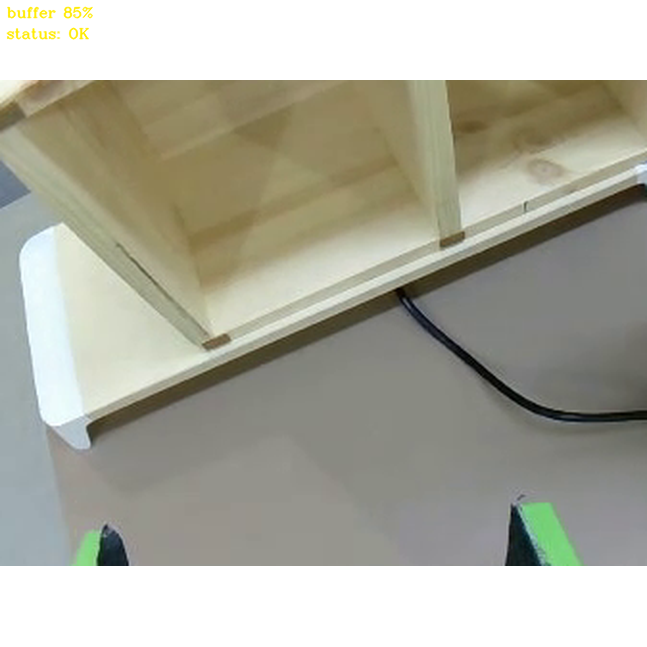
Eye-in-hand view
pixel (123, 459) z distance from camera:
0.559m
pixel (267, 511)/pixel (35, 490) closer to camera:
pixel (267, 511)
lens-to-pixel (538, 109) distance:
0.518m
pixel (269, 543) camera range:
0.505m
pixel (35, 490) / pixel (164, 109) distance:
1.367m
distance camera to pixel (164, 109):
0.540m
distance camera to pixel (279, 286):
0.519m
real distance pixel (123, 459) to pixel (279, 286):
0.199m
